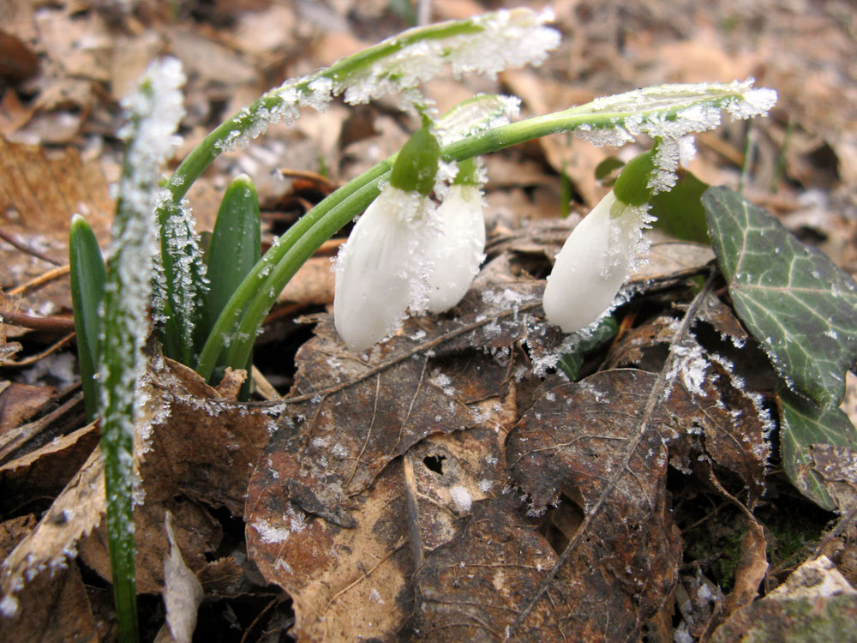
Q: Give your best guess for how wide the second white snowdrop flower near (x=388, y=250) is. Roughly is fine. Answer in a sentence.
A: The width across the second white snowdrop flower near (x=388, y=250) works out to 1 centimetre.
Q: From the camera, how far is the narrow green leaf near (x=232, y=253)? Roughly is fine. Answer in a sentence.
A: In this image, the depth of the narrow green leaf near (x=232, y=253) is roughly 10 centimetres.
